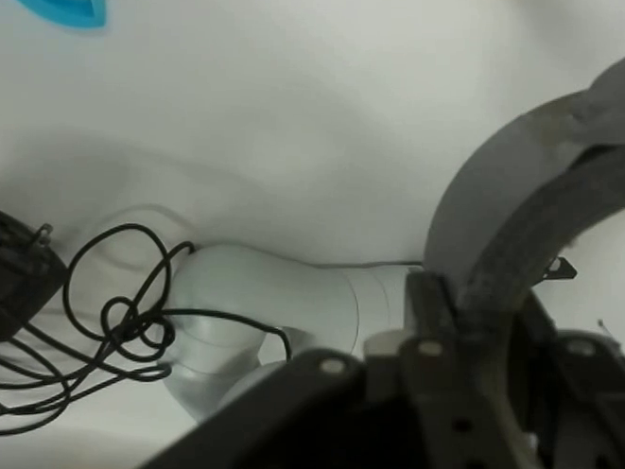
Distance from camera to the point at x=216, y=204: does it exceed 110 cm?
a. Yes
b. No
b. No
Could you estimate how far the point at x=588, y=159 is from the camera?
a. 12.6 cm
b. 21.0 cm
a. 12.6 cm
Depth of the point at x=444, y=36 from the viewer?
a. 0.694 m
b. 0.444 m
b. 0.444 m
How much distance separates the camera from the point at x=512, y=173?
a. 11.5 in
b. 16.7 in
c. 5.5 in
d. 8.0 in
c. 5.5 in
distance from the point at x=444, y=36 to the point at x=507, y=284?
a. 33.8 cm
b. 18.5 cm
a. 33.8 cm
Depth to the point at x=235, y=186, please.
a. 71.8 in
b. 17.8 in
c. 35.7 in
b. 17.8 in
